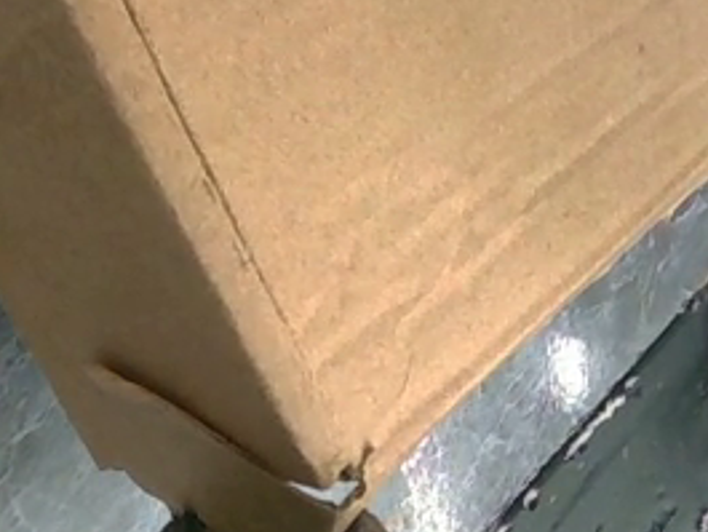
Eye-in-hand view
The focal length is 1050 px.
[request] Compute the depth of the point at (38, 62) in camera coordinates. In centimeters, please. Return JSON.
[reply] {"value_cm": 10.5}
[request] What's the spatial distance between the point at (17, 356) and the point at (418, 501)? In centimeters, please. Return JSON.
[reply] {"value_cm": 11.9}
[request] Identify whichever of the point at (682, 263) and the point at (549, 102) lies farther from the camera. Return JSON.
[reply] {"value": "point at (682, 263)"}
[request] Relative to the camera, is the point at (418, 501) nearer than the point at (474, 338)? Return JSON.
[reply] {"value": false}
[request] From where this photo was taken, how far away is the point at (17, 356)? In centimeters, please. Return JSON.
[reply] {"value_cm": 16.1}
[request] What's the range from the camera to the point at (22, 463)? In centimeters, please. Return JSON.
[reply] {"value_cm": 16.3}
[request] Kindly provide the distance between the point at (38, 62) and the point at (682, 263). In centimeters, please. Return JSON.
[reply] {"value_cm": 27.9}
